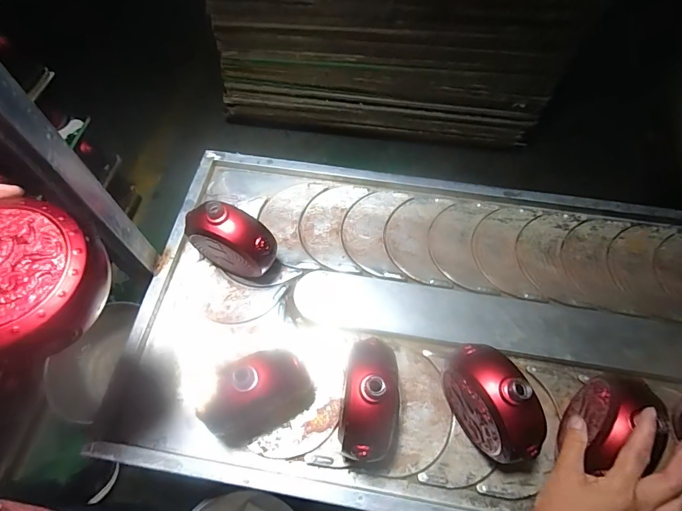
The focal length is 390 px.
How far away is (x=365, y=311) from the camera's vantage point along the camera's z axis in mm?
614

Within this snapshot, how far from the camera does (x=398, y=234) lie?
69.9 centimetres

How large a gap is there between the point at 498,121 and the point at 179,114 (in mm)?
1275

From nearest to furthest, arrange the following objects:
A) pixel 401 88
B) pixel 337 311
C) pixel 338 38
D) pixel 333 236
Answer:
pixel 337 311 → pixel 333 236 → pixel 338 38 → pixel 401 88

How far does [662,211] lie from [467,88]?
34.61 inches

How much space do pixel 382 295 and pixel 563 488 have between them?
1.087 feet

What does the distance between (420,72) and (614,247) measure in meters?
0.968

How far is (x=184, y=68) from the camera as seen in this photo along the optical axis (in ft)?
4.732

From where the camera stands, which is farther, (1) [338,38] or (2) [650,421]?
(1) [338,38]

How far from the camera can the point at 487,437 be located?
0.475 metres

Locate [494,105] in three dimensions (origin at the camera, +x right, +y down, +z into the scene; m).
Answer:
(0.563, -0.552, 1.440)

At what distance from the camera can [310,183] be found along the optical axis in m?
0.739

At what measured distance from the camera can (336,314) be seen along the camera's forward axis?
0.612 meters

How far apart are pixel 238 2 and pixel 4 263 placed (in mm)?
1247

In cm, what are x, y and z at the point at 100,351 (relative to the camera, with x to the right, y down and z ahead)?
(-71.8, 28.7, 114.5)

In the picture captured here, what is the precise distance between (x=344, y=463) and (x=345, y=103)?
1.335 metres

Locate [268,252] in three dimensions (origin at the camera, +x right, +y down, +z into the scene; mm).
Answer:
(-108, -4, 577)

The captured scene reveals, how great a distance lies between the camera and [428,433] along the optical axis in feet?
1.799

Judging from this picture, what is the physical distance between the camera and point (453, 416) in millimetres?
562

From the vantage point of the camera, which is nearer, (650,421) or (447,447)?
(650,421)

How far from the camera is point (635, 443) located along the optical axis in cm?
37.2

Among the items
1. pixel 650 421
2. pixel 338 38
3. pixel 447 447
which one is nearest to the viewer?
pixel 650 421

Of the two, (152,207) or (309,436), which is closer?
(309,436)
